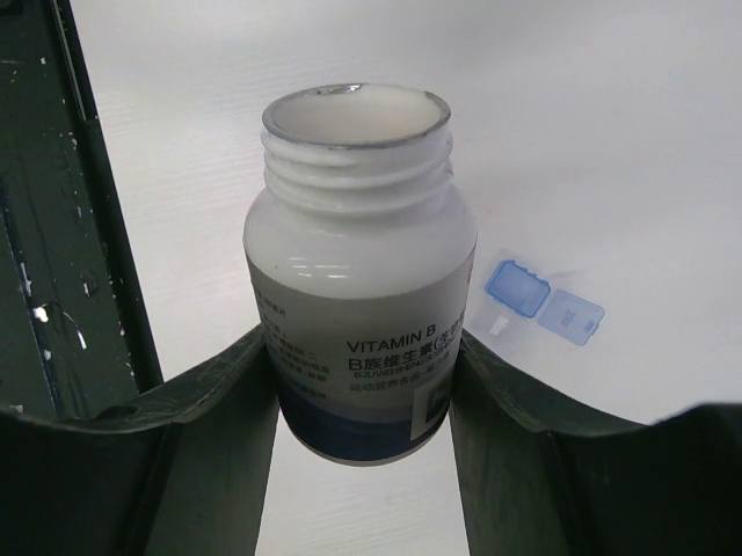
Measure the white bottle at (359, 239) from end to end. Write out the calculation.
Actual span: about 9.0 cm
Opposite edges: (328, 87), (405, 454)
Span in the image = sqrt((405 - 328)^2 + (454 - 87)^2) = 375 px
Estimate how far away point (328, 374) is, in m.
0.095
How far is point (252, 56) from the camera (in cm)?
31.3
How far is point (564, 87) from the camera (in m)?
0.320
